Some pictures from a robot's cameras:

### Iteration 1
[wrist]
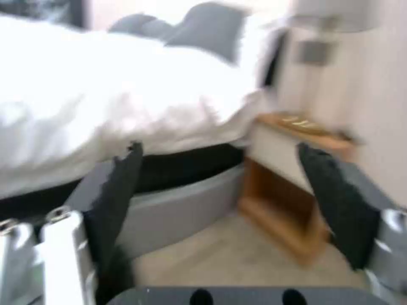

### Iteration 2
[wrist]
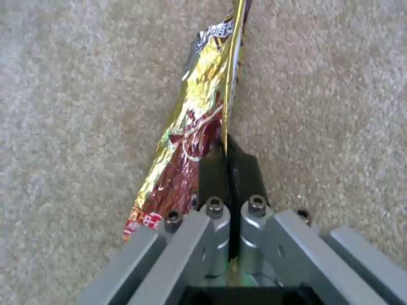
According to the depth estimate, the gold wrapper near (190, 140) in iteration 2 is 13.7 cm from the camera.
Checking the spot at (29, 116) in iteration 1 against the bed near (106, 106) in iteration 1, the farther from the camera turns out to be the bed near (106, 106) in iteration 1.
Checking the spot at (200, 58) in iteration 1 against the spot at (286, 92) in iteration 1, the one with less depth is the spot at (200, 58) in iteration 1.
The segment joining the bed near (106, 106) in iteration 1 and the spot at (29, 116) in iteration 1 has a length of 17.3 cm.
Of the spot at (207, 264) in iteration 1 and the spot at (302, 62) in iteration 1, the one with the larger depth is the spot at (302, 62) in iteration 1.
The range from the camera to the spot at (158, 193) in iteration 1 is 81.4 cm.
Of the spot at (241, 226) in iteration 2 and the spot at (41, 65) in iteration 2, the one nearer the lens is the spot at (241, 226) in iteration 2.
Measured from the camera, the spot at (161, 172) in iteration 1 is 83.2 cm away.
